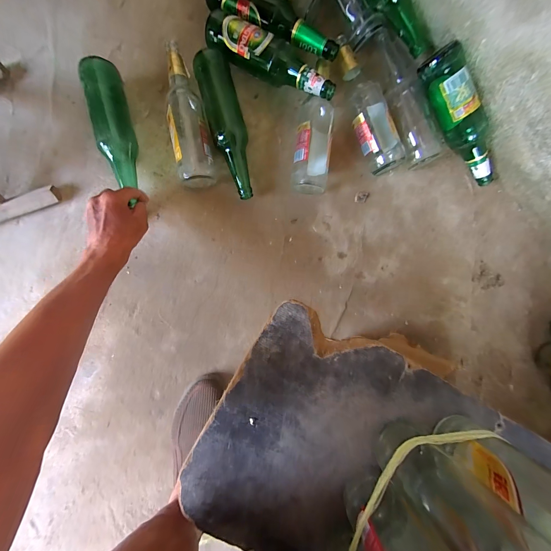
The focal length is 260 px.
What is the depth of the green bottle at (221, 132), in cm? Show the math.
Edges: (205, 48), (247, 200)
True size ≈ 30.5 cm
Size in the image = √((247 − 205)² + (200 − 48)²) = 158 px
Depth = focal length × true size ÷ size in the image = 260 × 30.5 ÷ 158 = 50.2 cm
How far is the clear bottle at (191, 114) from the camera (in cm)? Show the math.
Edges: (170, 41), (202, 186)
True size ≈ 28.5 cm
Size in the image = √((202 − 170)² + (186 − 41)²) = 148 px
Depth = focal length × true size ÷ size in the image = 260 × 28.5 ÷ 148 = 50.1 cm
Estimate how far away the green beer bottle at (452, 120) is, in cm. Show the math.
Edges: (436, 51), (486, 184)
True size ≈ 27.6 cm
Size in the image = √((486 − 436)² + (184 − 51)²) = 142 px
Depth = focal length × true size ÷ size in the image = 260 × 27.6 ÷ 142 = 50.5 cm
